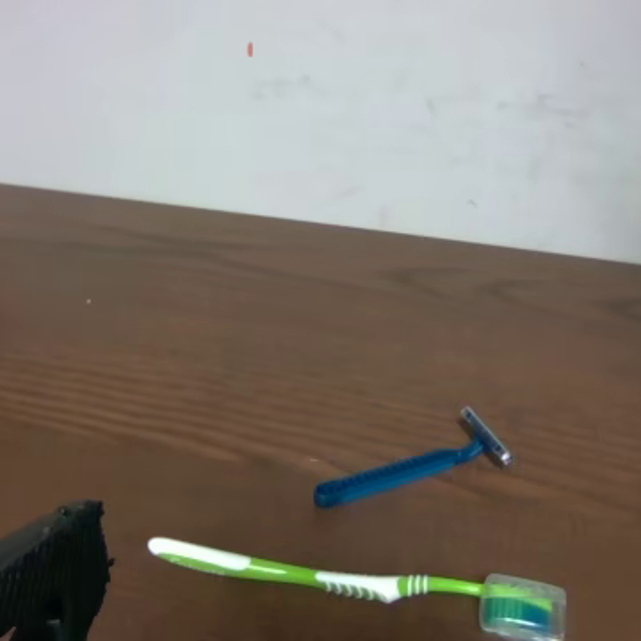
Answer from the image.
Input: Which side of the green toothbrush at (522, 604) needs a block so the blue razor at (380, 479) can't slide sideways into it, left or right, from the camera's view?
Output: left
Input: Scanning the picture left to right like English text, which would you reach first, the green toothbrush at (522, 604) or the blue razor at (380, 479)?
Output: the blue razor
